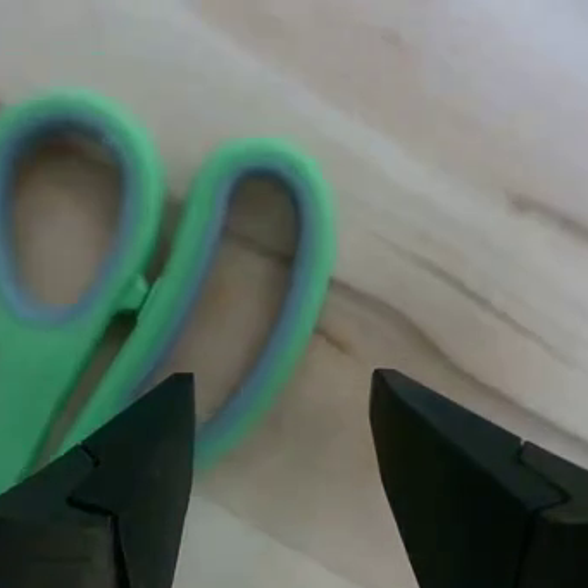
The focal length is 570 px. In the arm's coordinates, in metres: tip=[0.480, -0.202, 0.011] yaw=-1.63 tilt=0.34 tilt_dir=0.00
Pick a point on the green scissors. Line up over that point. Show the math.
Green scissors: pixel (45, 337)
Going straight down, the gripper lands at: (290, 391)
Offset right in the image ≈ -0.050 m
Offset up in the image ≈ 0.011 m
Image right, in the arm's axes = (cos(yaw), sin(yaw)) = (cos(-1.63), sin(-1.63)) = (-0.059, -0.998)
Image up, in the arm's axes = (-sin(yaw), cos(yaw)) = (0.998, -0.059)
Move = offset right × image right + offset up × image up = -0.050 × (-0.059, -0.998) + 0.011 × (0.998, -0.059) = (0.014, 0.049) m
Target = tip + move = (0.480, -0.202) + (0.014, 0.049) = (0.494, -0.153) m
Length of the move = √(0.014² + 0.049²) = 0.051 m
Lined up to begin with (within 0.02 m)? 0.051 ≥ 0.02, so no
